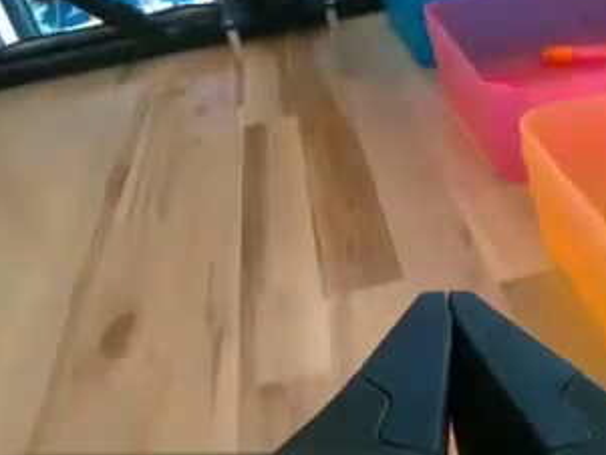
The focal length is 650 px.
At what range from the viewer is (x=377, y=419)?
64 mm

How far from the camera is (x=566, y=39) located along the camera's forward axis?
0.522m

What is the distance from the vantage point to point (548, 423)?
6.1cm

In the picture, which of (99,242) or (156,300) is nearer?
(156,300)

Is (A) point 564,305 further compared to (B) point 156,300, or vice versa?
(B) point 156,300

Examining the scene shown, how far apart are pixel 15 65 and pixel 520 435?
76.7 cm

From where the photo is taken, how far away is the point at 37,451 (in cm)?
30.5

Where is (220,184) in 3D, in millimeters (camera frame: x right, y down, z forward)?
(-56, -31, 468)

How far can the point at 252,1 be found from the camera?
699 millimetres

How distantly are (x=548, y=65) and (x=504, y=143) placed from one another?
7.06 inches

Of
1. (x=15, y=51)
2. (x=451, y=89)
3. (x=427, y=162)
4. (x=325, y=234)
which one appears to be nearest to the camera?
(x=325, y=234)

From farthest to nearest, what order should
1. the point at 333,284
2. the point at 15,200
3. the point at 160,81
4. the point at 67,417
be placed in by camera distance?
the point at 160,81 → the point at 15,200 → the point at 333,284 → the point at 67,417

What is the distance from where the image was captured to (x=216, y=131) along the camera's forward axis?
538 mm

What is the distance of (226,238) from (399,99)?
198mm

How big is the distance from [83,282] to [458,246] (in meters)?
0.220

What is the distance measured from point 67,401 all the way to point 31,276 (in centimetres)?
12.1

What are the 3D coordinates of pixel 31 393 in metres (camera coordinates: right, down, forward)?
(-0.129, 0.080, 0.337)

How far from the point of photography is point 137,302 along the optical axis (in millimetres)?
376

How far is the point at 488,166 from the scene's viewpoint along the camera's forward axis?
1.351 feet

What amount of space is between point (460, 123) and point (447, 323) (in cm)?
39.7

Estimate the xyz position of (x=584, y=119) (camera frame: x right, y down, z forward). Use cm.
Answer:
(14.8, -5.7, 32.5)

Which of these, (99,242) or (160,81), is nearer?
(99,242)

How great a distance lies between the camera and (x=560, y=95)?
13.61 inches
